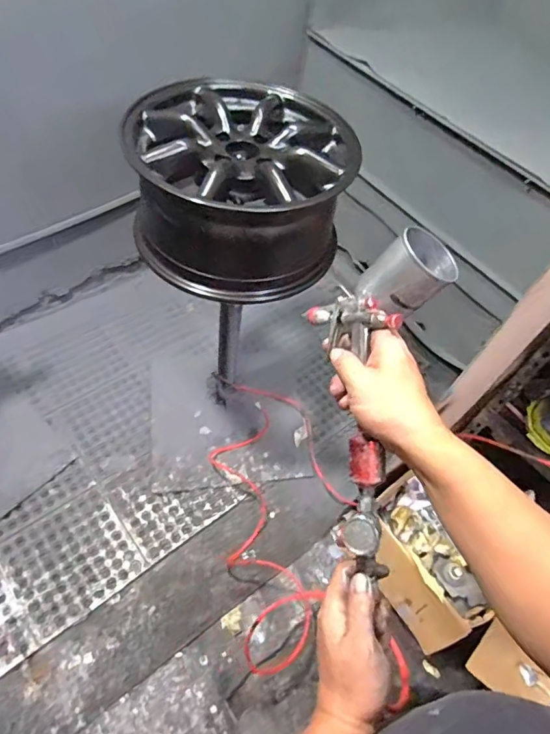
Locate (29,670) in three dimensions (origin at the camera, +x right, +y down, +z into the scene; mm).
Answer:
(-601, 743, 1168)

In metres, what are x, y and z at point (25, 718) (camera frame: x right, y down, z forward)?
(-0.585, 0.823, 1.118)

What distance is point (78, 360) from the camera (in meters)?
1.713

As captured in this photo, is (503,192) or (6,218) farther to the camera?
(6,218)

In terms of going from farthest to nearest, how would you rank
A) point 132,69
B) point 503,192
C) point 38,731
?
point 132,69
point 503,192
point 38,731

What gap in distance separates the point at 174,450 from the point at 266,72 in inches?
54.03

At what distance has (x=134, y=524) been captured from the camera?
1397 millimetres

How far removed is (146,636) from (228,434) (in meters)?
0.609

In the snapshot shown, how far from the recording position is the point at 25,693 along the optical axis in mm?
1143

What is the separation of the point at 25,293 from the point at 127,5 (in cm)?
104.0

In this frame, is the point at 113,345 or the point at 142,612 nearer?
the point at 142,612

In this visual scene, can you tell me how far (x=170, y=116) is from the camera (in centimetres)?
84.0

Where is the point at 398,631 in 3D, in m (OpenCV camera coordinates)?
(0.338, 0.725, 1.307)

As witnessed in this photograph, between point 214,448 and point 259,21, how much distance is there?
1.443m

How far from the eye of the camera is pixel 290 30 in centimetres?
161.1

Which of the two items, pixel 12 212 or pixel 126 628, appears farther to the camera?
pixel 12 212

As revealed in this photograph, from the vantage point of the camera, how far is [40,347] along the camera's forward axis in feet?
5.754

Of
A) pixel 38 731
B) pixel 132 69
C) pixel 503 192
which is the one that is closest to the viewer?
pixel 38 731

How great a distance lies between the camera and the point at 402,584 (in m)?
1.183

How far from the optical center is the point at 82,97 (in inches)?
66.09

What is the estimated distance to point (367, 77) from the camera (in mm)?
1531

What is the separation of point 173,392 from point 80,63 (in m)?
1.167

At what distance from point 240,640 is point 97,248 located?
4.789ft
